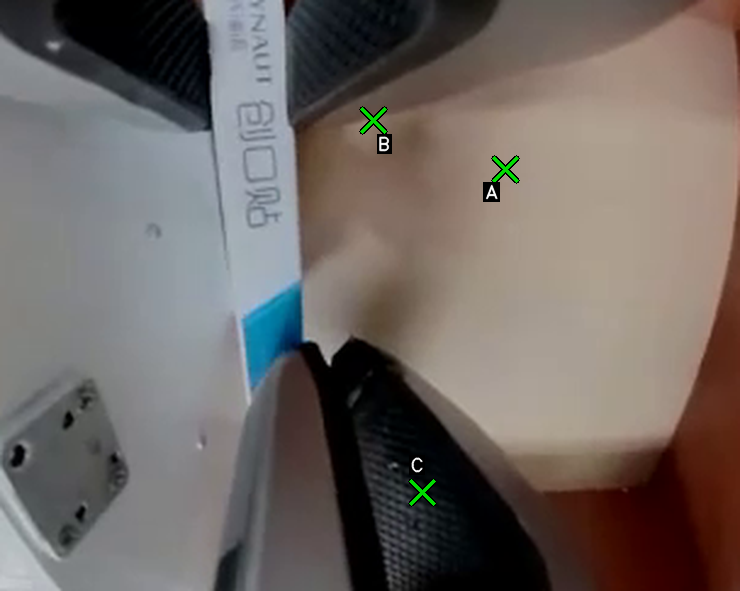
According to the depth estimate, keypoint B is 144 millimetres from the camera.
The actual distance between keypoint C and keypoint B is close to 132 millimetres.
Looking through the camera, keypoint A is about 153 millimetres away.
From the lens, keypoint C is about 89 millimetres away.
